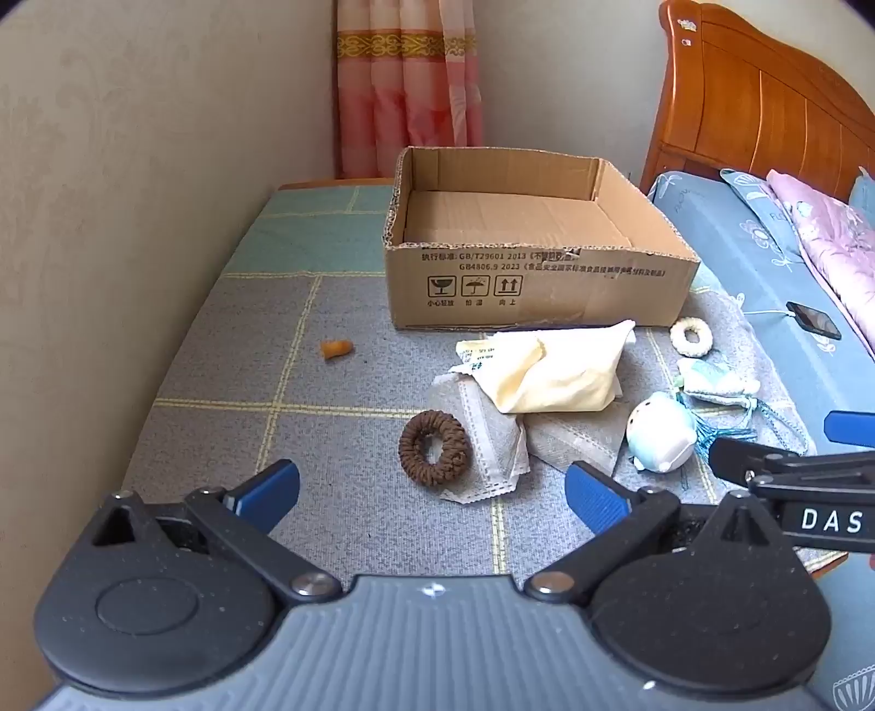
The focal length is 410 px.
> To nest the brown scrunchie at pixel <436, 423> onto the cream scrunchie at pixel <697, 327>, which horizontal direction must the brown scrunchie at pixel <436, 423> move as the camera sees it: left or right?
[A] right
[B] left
A
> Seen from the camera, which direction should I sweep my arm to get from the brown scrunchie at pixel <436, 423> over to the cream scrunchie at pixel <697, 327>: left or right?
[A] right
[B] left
A
